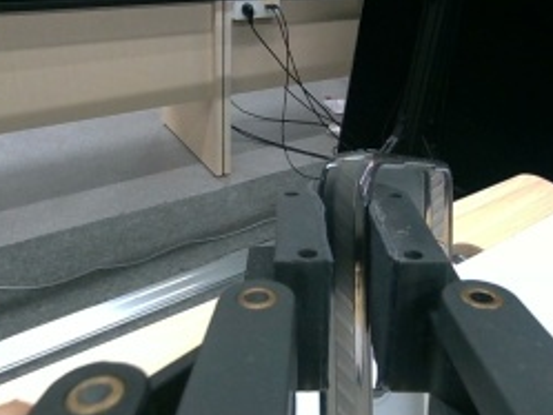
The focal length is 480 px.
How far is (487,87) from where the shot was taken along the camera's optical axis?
4.251 feet

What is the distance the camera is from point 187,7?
1455 mm

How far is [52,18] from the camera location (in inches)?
51.42

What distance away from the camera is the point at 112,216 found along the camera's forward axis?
1638 mm

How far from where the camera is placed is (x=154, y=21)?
1.432 m

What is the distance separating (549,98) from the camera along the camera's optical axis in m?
1.153

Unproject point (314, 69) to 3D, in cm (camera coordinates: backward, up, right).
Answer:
(-178.3, 51.6, 14.3)

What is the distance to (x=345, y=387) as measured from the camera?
99 millimetres

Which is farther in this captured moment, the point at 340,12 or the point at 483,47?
the point at 340,12

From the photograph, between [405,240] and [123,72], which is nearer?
[405,240]

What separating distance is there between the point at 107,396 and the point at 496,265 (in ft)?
1.628

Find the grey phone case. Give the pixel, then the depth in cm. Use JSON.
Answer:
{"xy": [352, 289], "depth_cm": 10.1}

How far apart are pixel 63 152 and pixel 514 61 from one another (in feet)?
5.470

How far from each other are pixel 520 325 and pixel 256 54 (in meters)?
1.672

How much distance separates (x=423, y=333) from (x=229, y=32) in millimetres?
1577

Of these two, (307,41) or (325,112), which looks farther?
(325,112)

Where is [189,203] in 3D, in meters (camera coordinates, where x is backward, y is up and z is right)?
(-1.717, 0.017, -0.302)

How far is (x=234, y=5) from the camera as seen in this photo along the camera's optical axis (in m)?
1.490
